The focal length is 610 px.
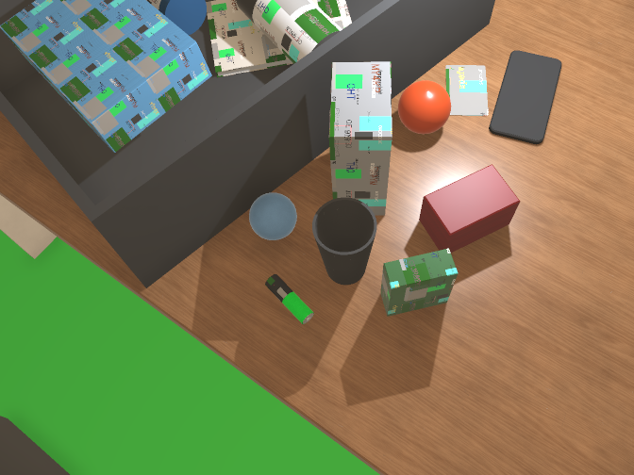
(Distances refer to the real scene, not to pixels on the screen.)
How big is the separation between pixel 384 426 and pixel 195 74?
0.45 metres

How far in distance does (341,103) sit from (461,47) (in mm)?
323

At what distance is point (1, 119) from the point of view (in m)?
0.85

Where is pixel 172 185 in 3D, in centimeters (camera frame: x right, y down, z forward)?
(-14.7, -5.3, 62.2)

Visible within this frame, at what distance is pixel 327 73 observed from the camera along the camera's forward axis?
26.71 inches

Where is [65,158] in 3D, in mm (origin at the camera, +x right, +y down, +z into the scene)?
(-333, -104, 813)

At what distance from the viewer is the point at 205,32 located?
2.951 feet

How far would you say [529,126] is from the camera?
0.79m

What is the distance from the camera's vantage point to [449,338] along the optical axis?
0.68m

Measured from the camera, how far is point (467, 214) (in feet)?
2.23

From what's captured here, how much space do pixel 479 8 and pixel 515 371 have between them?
0.48 metres

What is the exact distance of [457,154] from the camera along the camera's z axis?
30.92 inches

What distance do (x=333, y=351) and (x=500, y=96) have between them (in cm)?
40.7

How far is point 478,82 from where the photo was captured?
833 millimetres

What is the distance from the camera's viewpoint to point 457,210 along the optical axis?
0.68m

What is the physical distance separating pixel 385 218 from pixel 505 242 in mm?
144

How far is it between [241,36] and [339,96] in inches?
12.30

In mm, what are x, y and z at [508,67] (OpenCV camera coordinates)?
(259, -231, 833)

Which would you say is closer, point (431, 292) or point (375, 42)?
point (431, 292)
